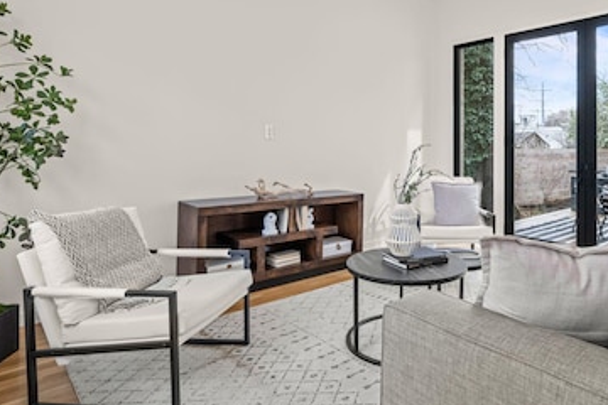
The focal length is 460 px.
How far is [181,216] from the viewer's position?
11.9 feet

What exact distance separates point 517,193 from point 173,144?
3.29m

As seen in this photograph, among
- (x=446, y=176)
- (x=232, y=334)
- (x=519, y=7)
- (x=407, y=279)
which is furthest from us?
(x=446, y=176)

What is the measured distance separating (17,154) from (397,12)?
359 cm

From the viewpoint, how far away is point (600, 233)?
3782 millimetres

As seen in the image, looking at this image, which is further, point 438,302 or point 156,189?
point 156,189

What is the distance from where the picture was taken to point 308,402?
211 cm

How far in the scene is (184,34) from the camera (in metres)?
3.52

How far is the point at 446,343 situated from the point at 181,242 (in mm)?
2801

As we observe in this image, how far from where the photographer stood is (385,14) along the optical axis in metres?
4.57

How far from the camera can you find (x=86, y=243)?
7.66 feet

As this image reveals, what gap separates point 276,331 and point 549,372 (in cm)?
213

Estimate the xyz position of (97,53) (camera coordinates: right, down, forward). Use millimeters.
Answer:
(-1319, -1004, 3233)

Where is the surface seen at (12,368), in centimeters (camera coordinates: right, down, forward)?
(-136, 77, 267)

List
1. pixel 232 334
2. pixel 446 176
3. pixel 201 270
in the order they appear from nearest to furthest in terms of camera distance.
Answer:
1. pixel 232 334
2. pixel 201 270
3. pixel 446 176

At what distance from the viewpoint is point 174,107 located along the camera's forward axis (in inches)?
140

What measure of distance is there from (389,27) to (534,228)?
8.50 ft

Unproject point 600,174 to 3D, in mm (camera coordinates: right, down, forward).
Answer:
(2646, -234, 3694)

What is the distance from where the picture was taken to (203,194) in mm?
3754

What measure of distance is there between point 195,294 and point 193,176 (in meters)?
1.54

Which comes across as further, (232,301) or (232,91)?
(232,91)

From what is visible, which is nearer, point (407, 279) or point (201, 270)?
point (407, 279)

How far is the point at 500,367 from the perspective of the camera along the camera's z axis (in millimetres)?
944
